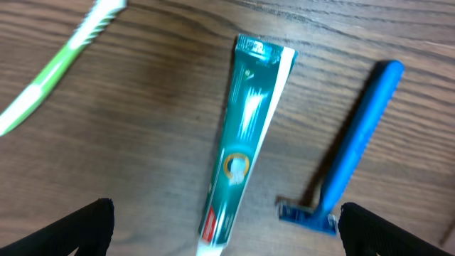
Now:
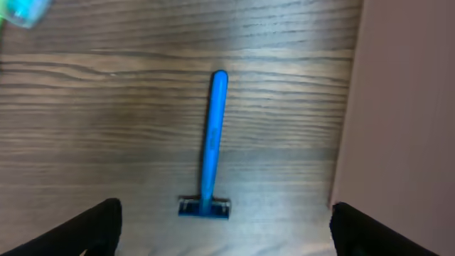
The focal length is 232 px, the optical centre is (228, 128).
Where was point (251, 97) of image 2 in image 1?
[408, 100]
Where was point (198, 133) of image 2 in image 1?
[331, 129]
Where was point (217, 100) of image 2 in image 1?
[381, 96]
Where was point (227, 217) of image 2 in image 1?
[334, 232]
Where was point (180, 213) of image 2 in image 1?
[281, 217]
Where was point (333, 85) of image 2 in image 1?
out of view
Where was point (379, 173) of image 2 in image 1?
out of view
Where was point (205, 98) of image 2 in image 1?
[355, 90]
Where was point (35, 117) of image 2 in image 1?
[146, 69]
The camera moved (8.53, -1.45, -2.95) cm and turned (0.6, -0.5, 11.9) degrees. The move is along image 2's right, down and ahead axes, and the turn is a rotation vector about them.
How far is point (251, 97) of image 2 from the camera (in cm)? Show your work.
In image 1: (408, 100)
Lens distortion: small
With the camera's turn undone = (408, 100) rotated by (-0.6, 0.5, -11.9) degrees = (401, 65)
Disparity in x = 401 - 251 = 150 px
Pixels from centre = 401 - 228 = 173 px
Depth = (focal length × move right - pixels from centre × move ahead) / disparity = (232 × 8.53 - 173 × (-2.95)) / 150 = (1978.96 - (-510.35)) / 150 = 2489.31 / 150 = 16.6 cm
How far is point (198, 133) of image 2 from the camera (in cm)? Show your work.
In image 1: (331, 129)
Lens distortion: small
With the camera's turn undone = (331, 129) rotated by (-0.6, 0.5, -11.9) degrees = (332, 110)
Disparity in x = 332 - 198 = 134 px
Pixels from centre = 332 - 228 = 104 px
Depth = (focal length × move right - pixels from centre × move ahead) / disparity = (232 × 8.53 - 104 × (-2.95)) / 134 = (1978.96 - (-306.8)) / 134 = 2285.76 / 134 = 17.1 cm
